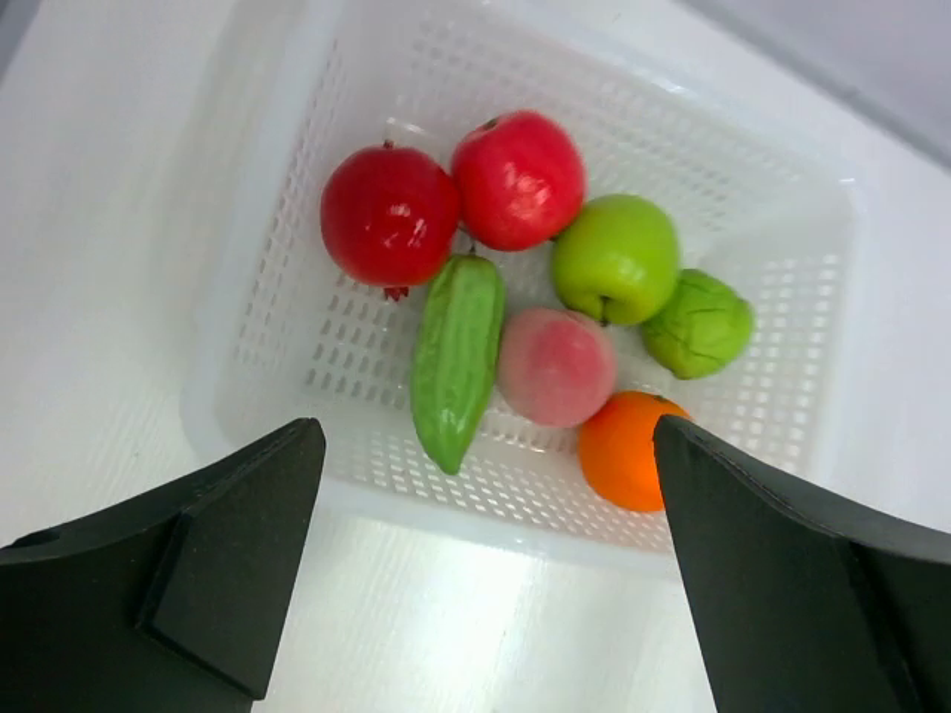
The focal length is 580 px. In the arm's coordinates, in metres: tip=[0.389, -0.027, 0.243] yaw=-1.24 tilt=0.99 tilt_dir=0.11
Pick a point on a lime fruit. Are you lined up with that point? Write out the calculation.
Lime fruit: at (699, 323)
Going straight down, the gripper lands at: (378, 415)
Offset right in the image ≈ 0.187 m
Offset up in the image ≈ 0.057 m
Image right, in the arm's axes = (cos(yaw), sin(yaw)) = (cos(-1.24), sin(-1.24)) = (0.325, -0.946)
Image up, in the arm's axes = (-sin(yaw), cos(yaw)) = (0.946, 0.325)
Move = offset right · image right + offset up · image up = 0.187 · (0.325, -0.946) + 0.057 · (0.946, 0.325) = (0.115, -0.158) m
Goal = tip + move = (0.389, -0.027) + (0.115, -0.158) = (0.504, -0.185) m
Distance to move = √(0.115² + (-0.158)²) = 0.195 m
Lined up (within 0.02 m)? 0.195 ≥ 0.02, so no
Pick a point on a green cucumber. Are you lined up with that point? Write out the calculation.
Green cucumber: at (455, 357)
Going straight down, the gripper lands at: (378, 415)
Offset right in the image ≈ 0.034 m
Offset up in the image ≈ 0.033 m
Image right, in the arm's axes = (cos(yaw), sin(yaw)) = (cos(-1.24), sin(-1.24)) = (0.325, -0.946)
Image up, in the arm's axes = (-sin(yaw), cos(yaw)) = (0.946, 0.325)
Move = offset right · image right + offset up · image up = 0.034 · (0.325, -0.946) + 0.033 · (0.946, 0.325) = (0.042, -0.021) m
Goal = tip + move = (0.389, -0.027) + (0.042, -0.021) = (0.431, -0.048) m
Distance to move = √(0.042² + (-0.021)²) = 0.047 m
Lined up (within 0.02 m)? 0.047 ≥ 0.02, so no
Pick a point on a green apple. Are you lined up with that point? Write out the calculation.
Green apple: at (615, 259)
Going straight down, the gripper lands at: (378, 415)
Offset right in the image ≈ 0.122 m
Offset up in the image ≈ 0.089 m
Image right, in the arm's axes = (cos(yaw), sin(yaw)) = (cos(-1.24), sin(-1.24)) = (0.325, -0.946)
Image up, in the arm's axes = (-sin(yaw), cos(yaw)) = (0.946, 0.325)
Move = offset right · image right + offset up · image up = 0.122 · (0.325, -0.946) + 0.089 · (0.946, 0.325) = (0.124, -0.086) m
Goal = tip + move = (0.389, -0.027) + (0.124, -0.086) = (0.513, -0.113) m
Distance to move = √(0.124² + (-0.086)²) = 0.151 m
Lined up (within 0.02 m)? 0.151 ≥ 0.02, so no
